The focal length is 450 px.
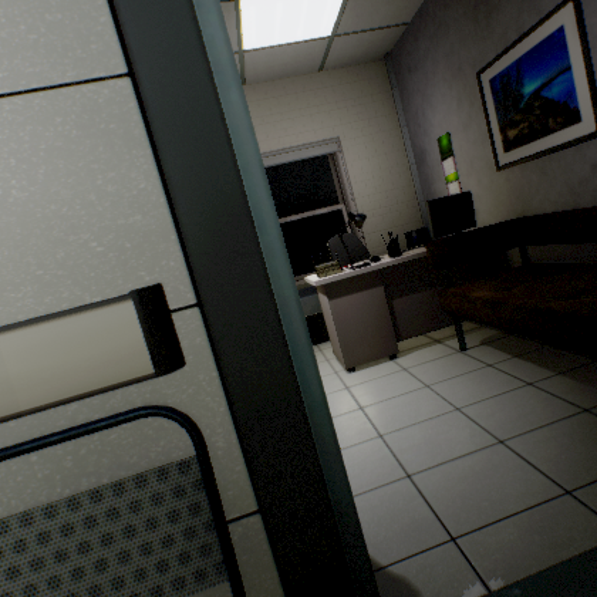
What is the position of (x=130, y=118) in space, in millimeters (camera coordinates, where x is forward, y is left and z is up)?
(970, 337, 370)

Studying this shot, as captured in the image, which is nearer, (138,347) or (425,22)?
(138,347)

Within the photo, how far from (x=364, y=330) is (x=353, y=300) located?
0.28 m

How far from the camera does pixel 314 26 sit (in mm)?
4519

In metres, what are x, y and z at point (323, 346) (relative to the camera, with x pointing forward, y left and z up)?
(5.30, -0.33, -0.55)

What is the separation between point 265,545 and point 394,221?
5.45 metres

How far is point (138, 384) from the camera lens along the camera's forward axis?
40.2 inches

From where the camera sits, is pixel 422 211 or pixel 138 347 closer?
pixel 138 347

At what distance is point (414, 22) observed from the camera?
15.6 feet

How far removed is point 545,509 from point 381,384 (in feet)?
6.13

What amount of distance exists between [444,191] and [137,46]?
478 cm

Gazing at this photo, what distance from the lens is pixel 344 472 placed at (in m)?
1.08

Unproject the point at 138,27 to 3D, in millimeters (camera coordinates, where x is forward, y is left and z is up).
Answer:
(931, 310, 539)

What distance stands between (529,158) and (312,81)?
11.1 ft

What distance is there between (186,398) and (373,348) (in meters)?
3.09

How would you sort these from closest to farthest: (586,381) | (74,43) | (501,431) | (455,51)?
(74,43) < (501,431) < (586,381) < (455,51)

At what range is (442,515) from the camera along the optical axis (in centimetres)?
182

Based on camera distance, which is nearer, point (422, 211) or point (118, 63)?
point (118, 63)

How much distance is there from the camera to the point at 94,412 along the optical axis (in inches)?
40.2

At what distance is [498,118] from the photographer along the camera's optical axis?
12.2ft

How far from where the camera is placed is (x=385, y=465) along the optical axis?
7.62ft

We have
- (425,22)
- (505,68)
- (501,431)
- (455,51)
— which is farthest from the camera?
(425,22)

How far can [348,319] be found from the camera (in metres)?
3.93
